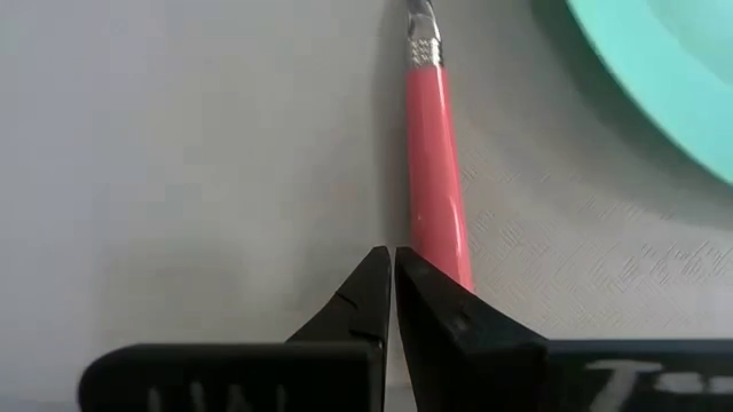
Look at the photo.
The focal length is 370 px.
> What's the range from the camera to the surface at <709, 64>?
136 millimetres
> How far away from the viewer does the fork @ <435, 160> sit?
113 millimetres
> What's the range from the camera to the surface at <676, 153>?
138 millimetres
> Measure the straight-line distance from the fork @ <435, 160> to the surface at <258, 46>.
70 millimetres
> What's the range from the camera to the surface at <258, 46>?
125 millimetres
> Estimate how far from the lens the surface at <110, 235> is.
118 millimetres
> distance camera the surface at <449, 39>
131 millimetres
